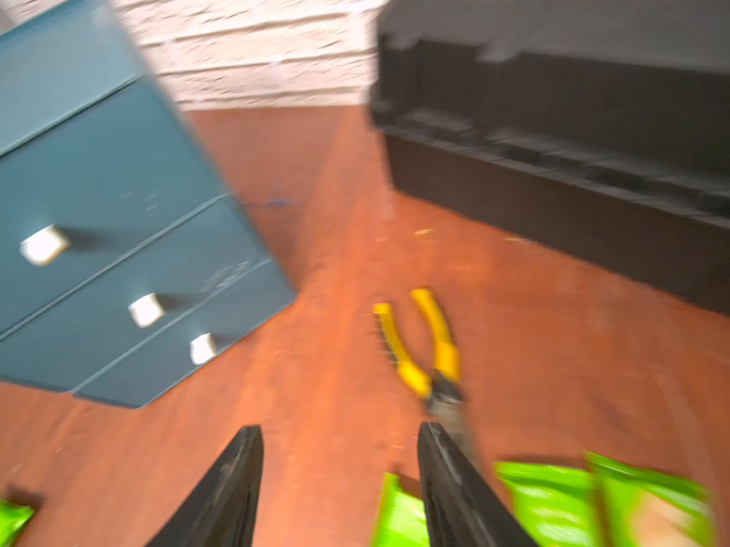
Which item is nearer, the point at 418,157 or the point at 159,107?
the point at 159,107

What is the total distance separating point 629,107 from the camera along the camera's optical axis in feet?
0.592

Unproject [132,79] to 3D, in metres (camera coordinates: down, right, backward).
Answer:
(-0.086, -0.110, -0.137)

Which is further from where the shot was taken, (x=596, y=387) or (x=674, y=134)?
(x=596, y=387)

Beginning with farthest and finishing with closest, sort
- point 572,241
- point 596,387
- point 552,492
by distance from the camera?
point 572,241, point 596,387, point 552,492

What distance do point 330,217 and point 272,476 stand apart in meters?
0.253

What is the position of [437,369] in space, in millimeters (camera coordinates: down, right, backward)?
(74, 58, -257)

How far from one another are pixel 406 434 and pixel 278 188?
0.322 meters

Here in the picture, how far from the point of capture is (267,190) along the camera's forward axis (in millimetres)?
418

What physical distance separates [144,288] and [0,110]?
11.3cm

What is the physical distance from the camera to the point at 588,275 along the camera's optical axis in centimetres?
28.7

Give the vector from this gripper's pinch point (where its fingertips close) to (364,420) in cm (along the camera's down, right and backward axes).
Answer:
(6.5, 0.4, -16.3)

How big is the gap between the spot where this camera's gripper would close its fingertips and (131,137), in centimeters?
17.2

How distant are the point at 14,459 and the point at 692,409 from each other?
0.597 m

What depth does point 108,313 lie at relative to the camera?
0.203 meters

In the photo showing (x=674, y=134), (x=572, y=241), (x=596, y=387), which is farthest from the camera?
(x=572, y=241)

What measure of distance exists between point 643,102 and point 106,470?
1.575 feet

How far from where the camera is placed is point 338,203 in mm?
382

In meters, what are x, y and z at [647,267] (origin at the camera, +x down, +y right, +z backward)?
(-0.004, 0.218, -0.253)

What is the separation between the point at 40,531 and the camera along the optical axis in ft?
0.844

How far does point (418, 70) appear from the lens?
0.232 metres

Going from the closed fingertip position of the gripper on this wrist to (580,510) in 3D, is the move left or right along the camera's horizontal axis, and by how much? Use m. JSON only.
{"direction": "right", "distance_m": 0.138}

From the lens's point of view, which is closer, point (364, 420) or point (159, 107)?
point (159, 107)

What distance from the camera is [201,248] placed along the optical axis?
21.3 cm

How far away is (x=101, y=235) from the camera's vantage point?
0.558 feet

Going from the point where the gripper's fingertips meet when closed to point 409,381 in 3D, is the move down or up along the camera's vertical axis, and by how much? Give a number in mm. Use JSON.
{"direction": "down", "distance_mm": 34}

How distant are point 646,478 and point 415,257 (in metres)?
0.221
